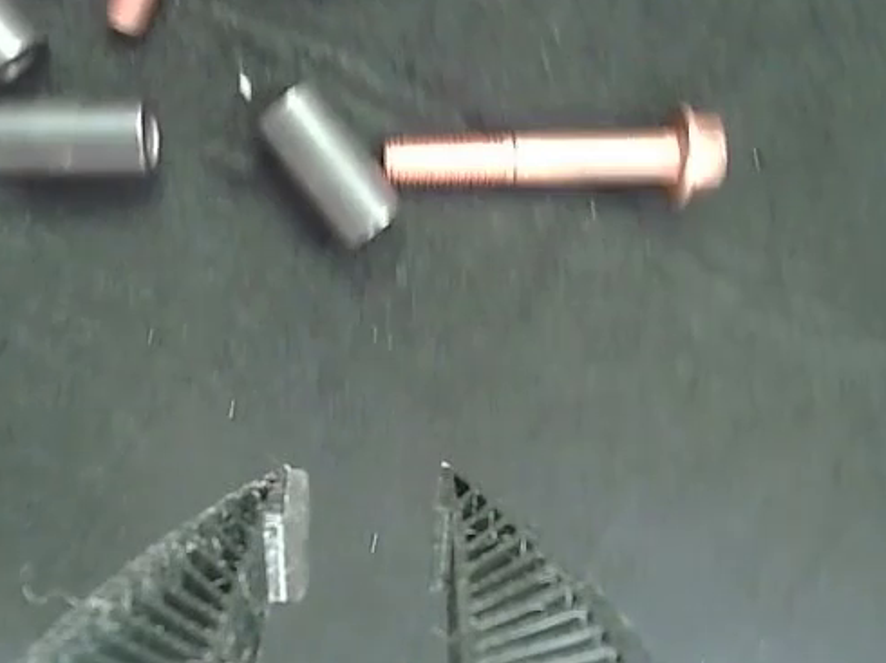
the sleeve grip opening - 0.7 inches.
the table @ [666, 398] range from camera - 8.4 inches.
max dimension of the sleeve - 1.5 inches.
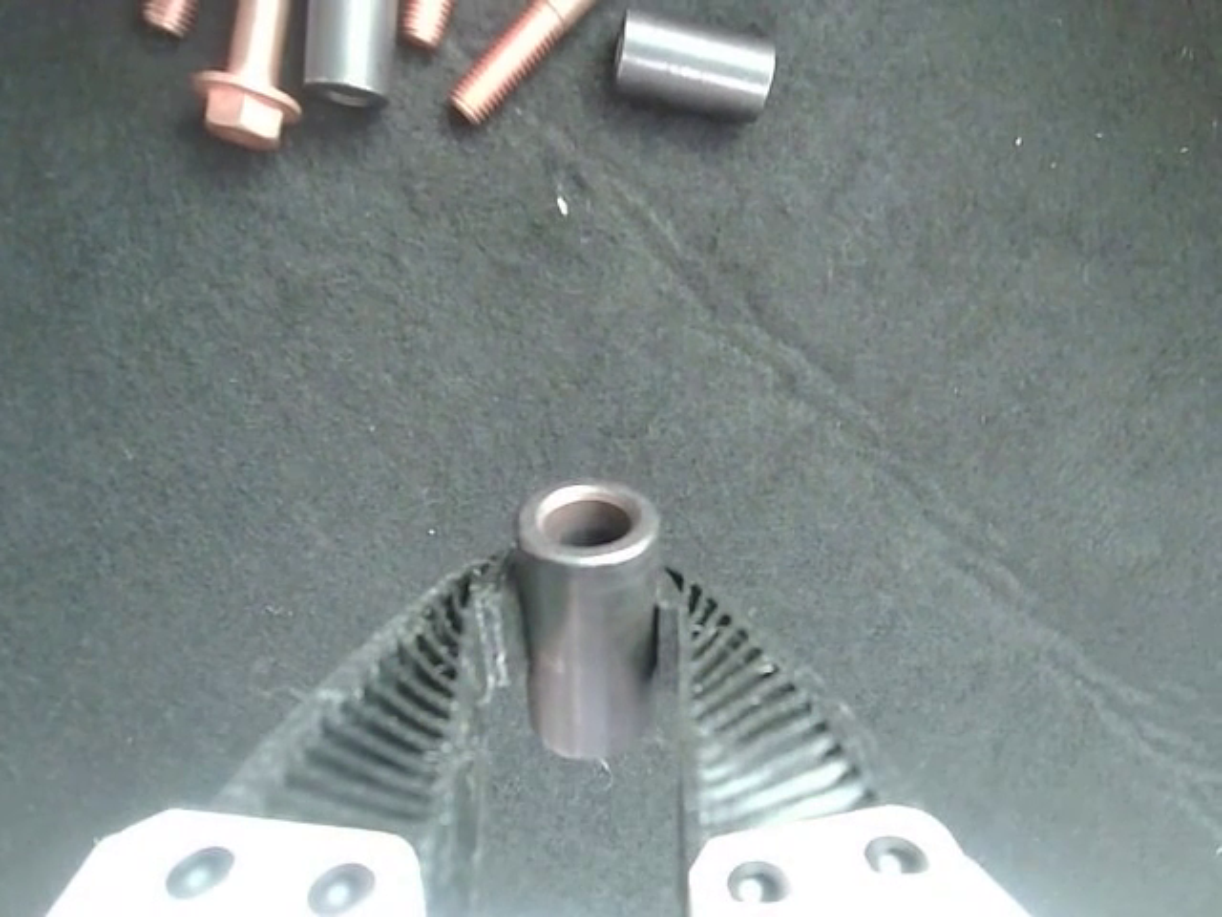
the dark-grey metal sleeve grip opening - 0.7 inches.
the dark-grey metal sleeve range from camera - 4.6 inches.
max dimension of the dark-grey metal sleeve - 1.6 inches.
